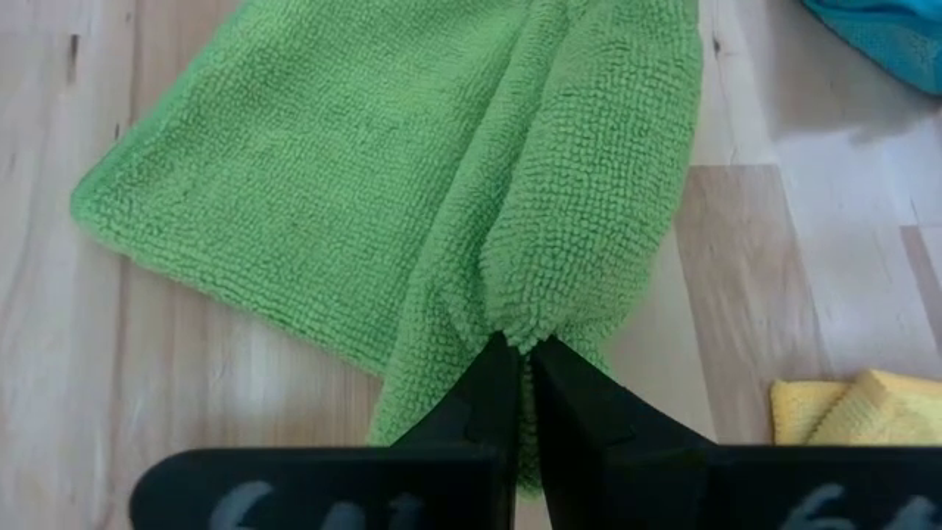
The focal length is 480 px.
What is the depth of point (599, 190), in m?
0.104
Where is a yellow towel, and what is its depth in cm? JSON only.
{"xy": [875, 411], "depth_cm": 14.4}
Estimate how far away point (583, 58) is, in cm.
11.3
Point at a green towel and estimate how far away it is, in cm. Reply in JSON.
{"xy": [398, 171], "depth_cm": 13.9}
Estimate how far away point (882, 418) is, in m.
0.143
